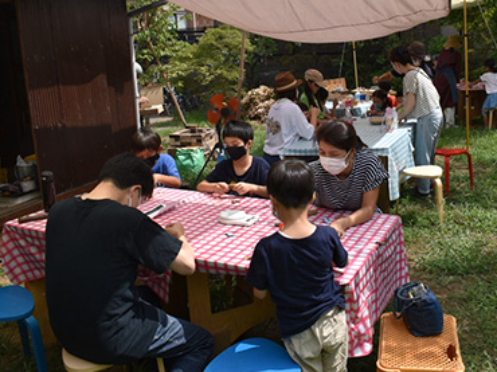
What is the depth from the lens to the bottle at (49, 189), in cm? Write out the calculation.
Edge pixels: (44, 170), (49, 210)
Actual span across the line of sight ≈ 27.0 cm
Span in the image = sqrt((49 - 44)^2 + (210 - 170)^2) = 40 px
Focal length ≈ 530 px
Distance from the camera = focal length * actual span / span in the image = 530 * 27.0 / 40 = 357.8 cm
